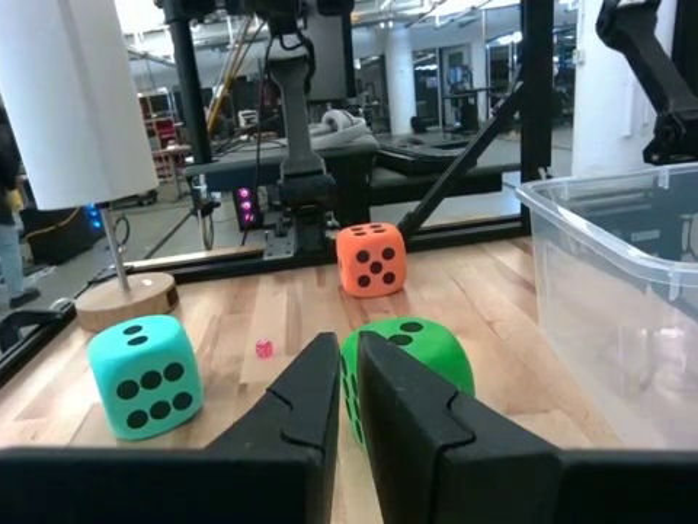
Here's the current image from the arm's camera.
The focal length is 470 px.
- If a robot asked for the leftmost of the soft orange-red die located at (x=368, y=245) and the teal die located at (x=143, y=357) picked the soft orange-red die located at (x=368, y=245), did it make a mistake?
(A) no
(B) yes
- (B)
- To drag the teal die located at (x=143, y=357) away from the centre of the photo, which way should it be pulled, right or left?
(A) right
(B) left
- (B)
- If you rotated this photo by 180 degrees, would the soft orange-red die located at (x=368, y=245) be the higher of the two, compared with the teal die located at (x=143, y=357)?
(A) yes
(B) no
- (B)
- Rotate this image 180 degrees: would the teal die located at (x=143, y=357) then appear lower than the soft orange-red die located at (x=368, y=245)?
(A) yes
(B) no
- (B)
